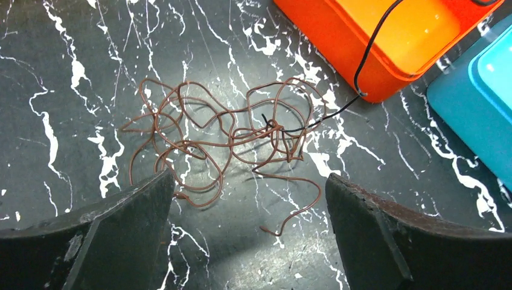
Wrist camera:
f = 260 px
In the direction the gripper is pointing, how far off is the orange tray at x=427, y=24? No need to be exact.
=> About 9 inches.
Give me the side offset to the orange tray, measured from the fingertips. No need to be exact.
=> That's 8 inches right.
